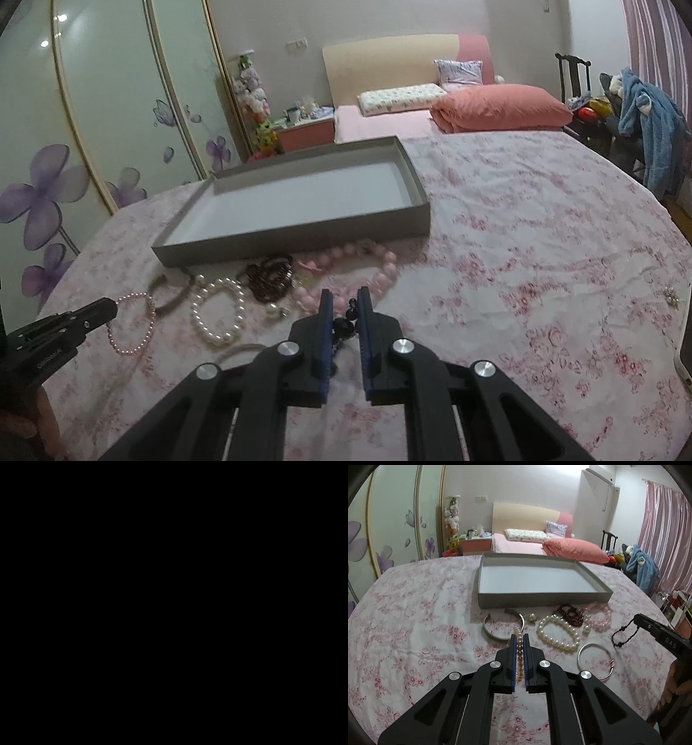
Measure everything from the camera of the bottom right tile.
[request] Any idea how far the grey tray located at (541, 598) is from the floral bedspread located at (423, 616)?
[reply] I get 8.9 inches.
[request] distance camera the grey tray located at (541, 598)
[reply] Close to 9.6 inches.
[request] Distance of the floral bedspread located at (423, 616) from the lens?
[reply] Approximately 7.8 inches.
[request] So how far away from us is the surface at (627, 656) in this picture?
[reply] Approximately 6.9 inches.
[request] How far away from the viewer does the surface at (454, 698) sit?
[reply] The camera is 1.8 inches from the surface at (454, 698).
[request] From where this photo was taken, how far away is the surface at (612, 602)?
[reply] Maybe 12.2 inches.
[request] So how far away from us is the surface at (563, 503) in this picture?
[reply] Depth: 72.3 inches.
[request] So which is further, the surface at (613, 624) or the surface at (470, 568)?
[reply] The surface at (470, 568) lies farther out.
